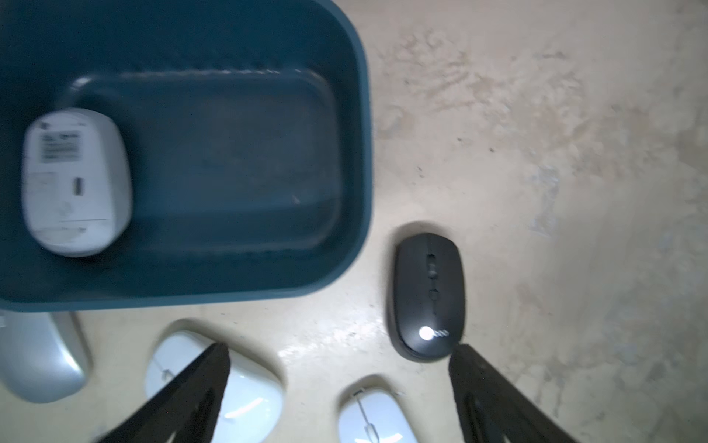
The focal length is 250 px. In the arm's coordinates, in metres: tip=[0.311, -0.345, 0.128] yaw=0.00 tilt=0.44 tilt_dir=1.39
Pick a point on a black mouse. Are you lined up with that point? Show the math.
Black mouse: at (426, 300)
Spot straight below the gripper: (332, 276)
Gap right in the picture ≈ 0.070 m
Gap up in the picture ≈ -0.013 m
Picture right, in the arm's axes = (cos(yaw), sin(yaw)) = (cos(0.00), sin(0.00)) = (1.000, 0.000)
Picture up, in the arm's axes = (-sin(yaw), cos(yaw)) = (0.000, 1.000)
Move = gap right * picture right + gap up * picture up = 0.070 * (1.000, 0.000) + (-0.013) * (0.000, 1.000) = (0.070, -0.013) m
Target = tip + move = (0.311, -0.345) + (0.070, -0.013) = (0.381, -0.358) m
Length of the move = sqrt(0.070^2 + (-0.013)^2) = 0.071 m
Lined up (within 0.02 m)? 0.071 >= 0.02, so no
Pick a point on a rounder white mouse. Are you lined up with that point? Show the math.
Rounder white mouse: at (77, 189)
Spot straight below the gripper: (332, 276)
Gap right in the picture ≈ -0.161 m
Gap up in the picture ≈ 0.063 m
Picture right, in the arm's axes = (cos(yaw), sin(yaw)) = (cos(0.00), sin(0.00)) = (1.000, 0.000)
Picture up, in the arm's axes = (-sin(yaw), cos(yaw)) = (0.000, 1.000)
Move = gap right * picture right + gap up * picture up = -0.161 * (1.000, 0.000) + 0.063 * (0.000, 1.000) = (-0.161, 0.063) m
Target = tip + move = (0.311, -0.345) + (-0.161, 0.063) = (0.150, -0.282) m
Length of the move = sqrt((-0.161)^2 + 0.063^2) = 0.173 m
Lined up (within 0.02 m)? 0.173 >= 0.02, so no
